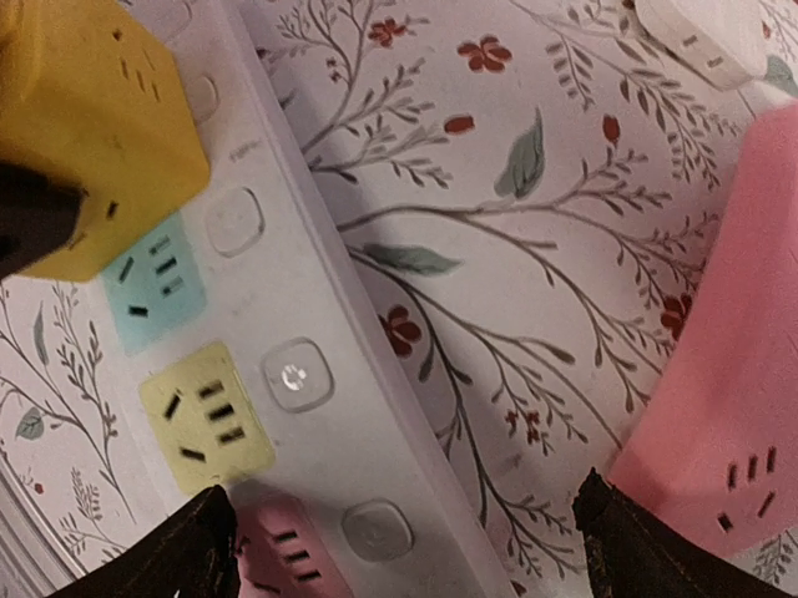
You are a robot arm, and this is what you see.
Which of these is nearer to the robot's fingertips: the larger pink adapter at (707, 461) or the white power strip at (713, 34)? larger pink adapter
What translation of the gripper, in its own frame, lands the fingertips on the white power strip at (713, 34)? right by 0.095 m, up by 0.122 m, forward by 0.051 m
